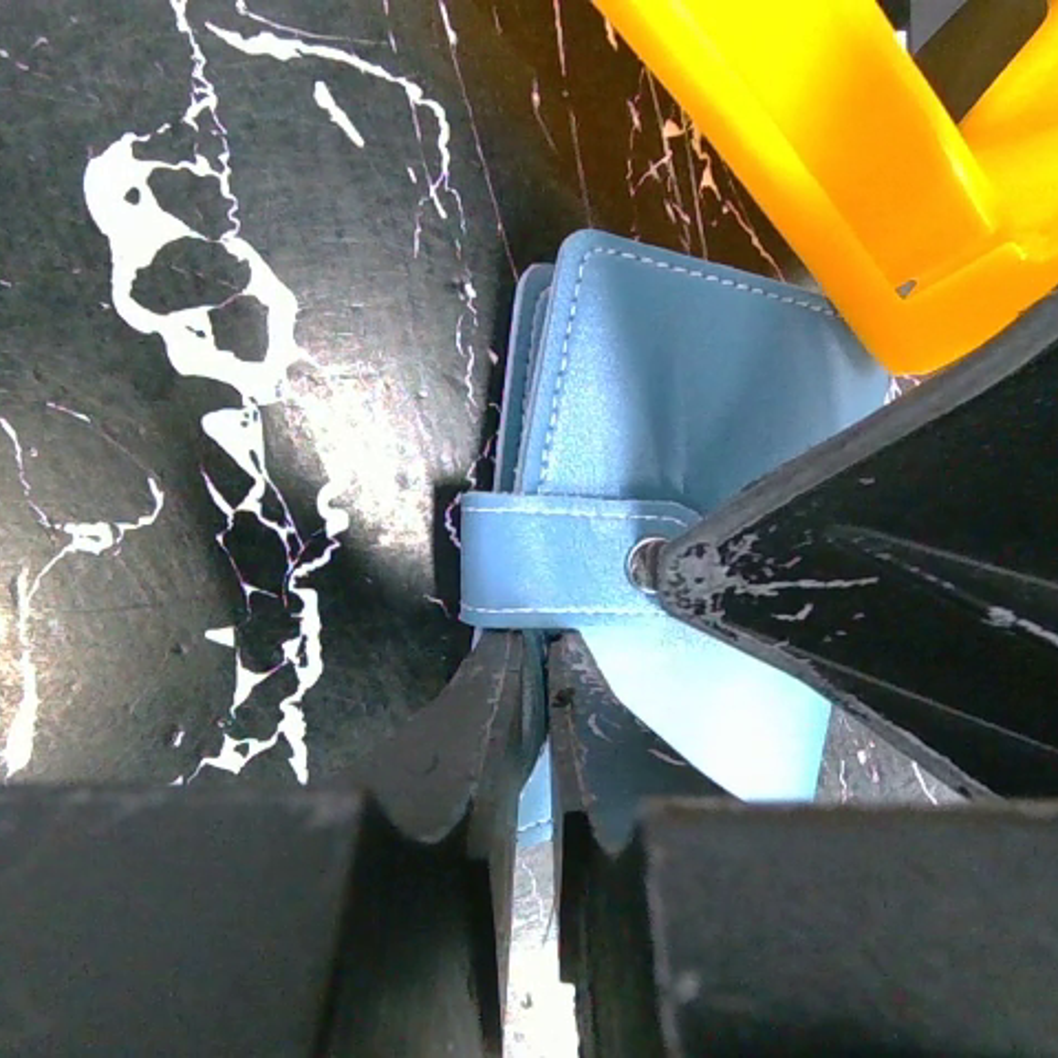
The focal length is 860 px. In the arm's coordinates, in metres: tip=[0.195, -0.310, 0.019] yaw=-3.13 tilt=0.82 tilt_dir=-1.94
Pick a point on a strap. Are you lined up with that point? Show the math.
Strap: at (543, 556)
Going straight down, the gripper lands at: (532, 648)
Error right in the picture ≈ -0.002 m
Error up in the picture ≈ 0.018 m
Picture right, in the arm's axes = (cos(yaw), sin(yaw)) = (cos(-3.13), sin(-3.13)) = (-1.000, -0.012)
Picture up, in the arm's axes = (-sin(yaw), cos(yaw)) = (0.012, -1.000)
Move = error right × picture right + error up × picture up = -0.002 × (-1.000, -0.012) + 0.018 × (0.012, -1.000) = (0.002, -0.018) m
New position = tip + move = (0.195, -0.310) + (0.002, -0.018) = (0.197, -0.328) m
Distance to move = √(0.002² + (-0.018)²) = 0.018 m
Lined up (within 0.02 m)? 0.018 < 0.02, so yes
